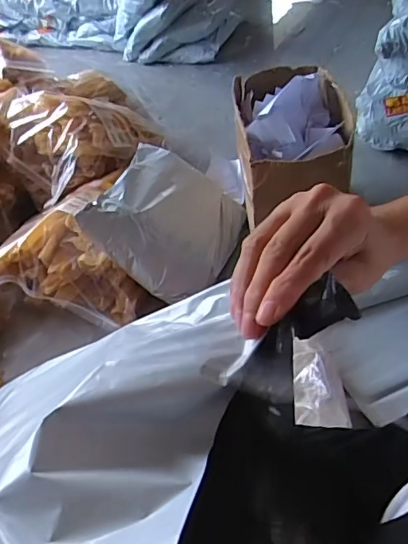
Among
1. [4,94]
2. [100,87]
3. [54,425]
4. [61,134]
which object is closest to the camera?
[54,425]

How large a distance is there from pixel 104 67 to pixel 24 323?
3.981 feet

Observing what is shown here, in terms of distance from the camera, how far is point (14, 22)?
203.6cm

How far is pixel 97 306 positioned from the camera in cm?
106.9

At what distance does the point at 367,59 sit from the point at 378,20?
0.681 ft

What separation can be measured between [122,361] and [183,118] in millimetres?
1458

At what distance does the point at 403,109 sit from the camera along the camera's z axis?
1.300 m

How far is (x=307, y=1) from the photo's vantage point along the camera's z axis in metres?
2.177

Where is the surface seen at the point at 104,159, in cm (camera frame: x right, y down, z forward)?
(-23.7, -27.0, 125.5)

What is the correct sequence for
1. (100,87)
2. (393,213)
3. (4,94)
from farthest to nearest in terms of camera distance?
(100,87)
(4,94)
(393,213)

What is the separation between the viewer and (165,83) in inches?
70.45

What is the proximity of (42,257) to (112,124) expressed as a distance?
406 mm

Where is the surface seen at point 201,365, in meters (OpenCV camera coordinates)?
(-0.001, 0.050, 0.283)

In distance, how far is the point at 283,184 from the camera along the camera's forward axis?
0.950m

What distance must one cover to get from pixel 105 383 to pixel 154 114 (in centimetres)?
161.0

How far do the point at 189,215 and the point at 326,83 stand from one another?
0.404 m

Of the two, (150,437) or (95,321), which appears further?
(95,321)

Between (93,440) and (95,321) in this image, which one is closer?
(93,440)

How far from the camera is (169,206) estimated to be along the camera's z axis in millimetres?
1077

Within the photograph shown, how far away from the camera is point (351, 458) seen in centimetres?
47.9

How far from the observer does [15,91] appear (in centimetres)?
143.7

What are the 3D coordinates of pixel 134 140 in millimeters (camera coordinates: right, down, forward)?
(-174, -333, 1324)

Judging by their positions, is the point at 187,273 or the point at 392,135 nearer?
the point at 187,273
